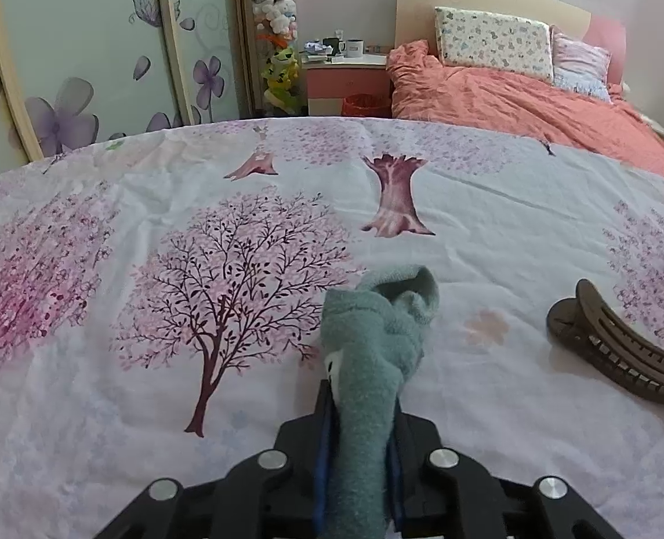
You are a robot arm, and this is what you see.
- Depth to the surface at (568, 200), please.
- 21.9 centimeters
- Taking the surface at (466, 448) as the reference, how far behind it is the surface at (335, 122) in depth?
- 19.5 centimeters
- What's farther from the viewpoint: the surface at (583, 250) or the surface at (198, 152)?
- the surface at (198, 152)
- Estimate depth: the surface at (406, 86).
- 123.2 centimeters
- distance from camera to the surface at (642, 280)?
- 16.2 centimeters
